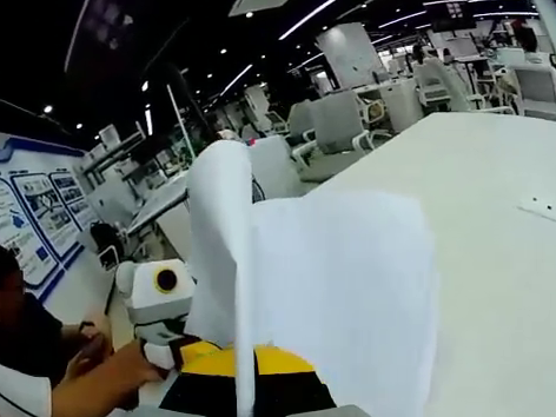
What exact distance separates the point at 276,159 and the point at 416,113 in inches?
92.16

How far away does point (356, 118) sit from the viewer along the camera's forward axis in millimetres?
1851

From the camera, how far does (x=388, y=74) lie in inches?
147.64

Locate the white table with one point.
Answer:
(529, 305)

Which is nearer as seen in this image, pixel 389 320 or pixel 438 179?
pixel 389 320

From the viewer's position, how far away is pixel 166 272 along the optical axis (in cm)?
24.6

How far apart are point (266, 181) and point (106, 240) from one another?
1915 mm

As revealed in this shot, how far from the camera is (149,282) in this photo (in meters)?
0.228

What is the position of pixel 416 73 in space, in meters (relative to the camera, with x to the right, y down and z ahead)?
(1.846, -1.793, 2.522)

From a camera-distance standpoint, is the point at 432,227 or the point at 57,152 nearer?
the point at 432,227

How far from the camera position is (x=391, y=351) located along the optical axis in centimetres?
17.9

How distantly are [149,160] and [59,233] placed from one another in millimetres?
2558

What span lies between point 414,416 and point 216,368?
0.547ft

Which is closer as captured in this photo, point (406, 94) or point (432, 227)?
point (432, 227)

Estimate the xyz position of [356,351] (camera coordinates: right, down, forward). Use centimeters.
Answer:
(7.4, 12.5, 18.8)

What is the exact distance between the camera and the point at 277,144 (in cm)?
206.4

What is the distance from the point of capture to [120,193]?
4046mm

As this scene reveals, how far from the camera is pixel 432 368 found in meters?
0.146
